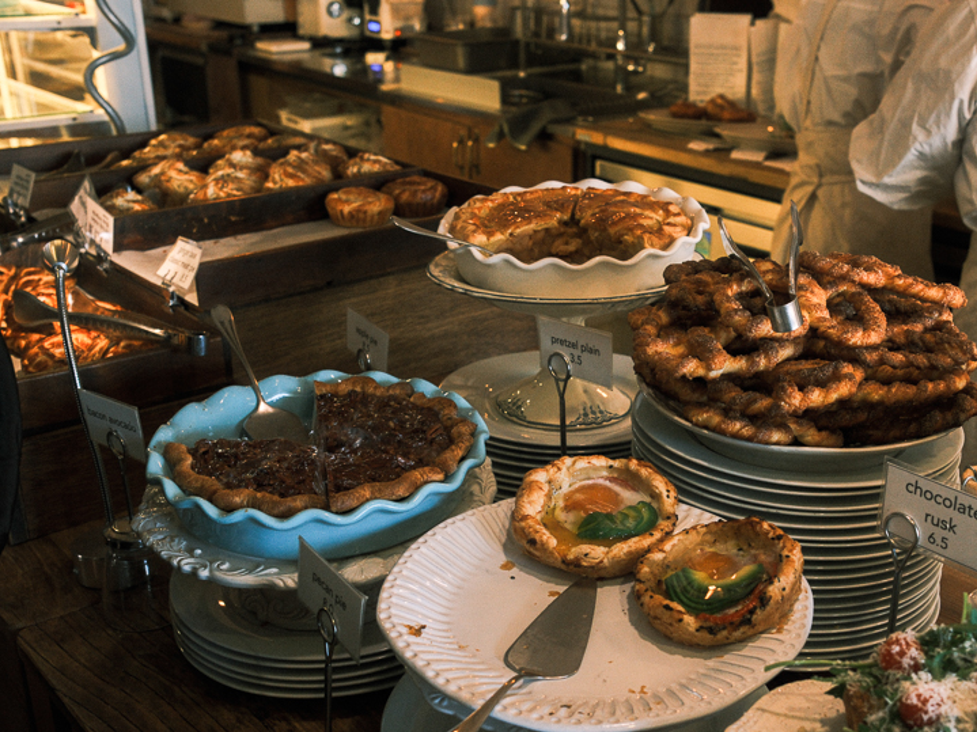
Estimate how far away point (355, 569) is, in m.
1.017
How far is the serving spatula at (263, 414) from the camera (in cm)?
124.7
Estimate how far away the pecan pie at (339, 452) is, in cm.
110.7
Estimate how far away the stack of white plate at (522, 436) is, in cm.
138.4
